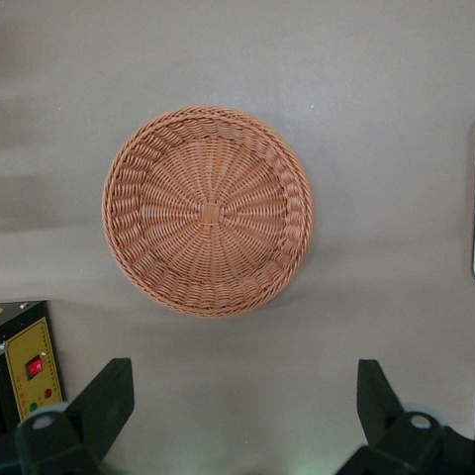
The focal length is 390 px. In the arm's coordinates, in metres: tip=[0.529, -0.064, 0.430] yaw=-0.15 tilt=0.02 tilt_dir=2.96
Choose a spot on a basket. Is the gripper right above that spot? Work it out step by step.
Basket: pixel (209, 207)
Where the gripper would land: (273, 232)
Offset right in the image ≈ -0.093 m
Offset up in the image ≈ 0.038 m
Image right, in the arm's axes = (cos(yaw), sin(yaw)) = (cos(-0.15), sin(-0.15)) = (0.989, -0.149)
Image up, in the arm's axes = (-sin(yaw), cos(yaw)) = (0.149, 0.989)
Move = offset right · image right + offset up · image up = -0.093 · (0.989, -0.149) + 0.038 · (0.149, 0.989) = (-0.086, 0.051) m
New position = tip + move = (0.529, -0.064) + (-0.086, 0.051) = (0.443, -0.013) m
Distance to move = √((-0.086)² + 0.051²) = 0.100 m
Lined up (within 0.02 m)? 0.100 ≥ 0.02, so no
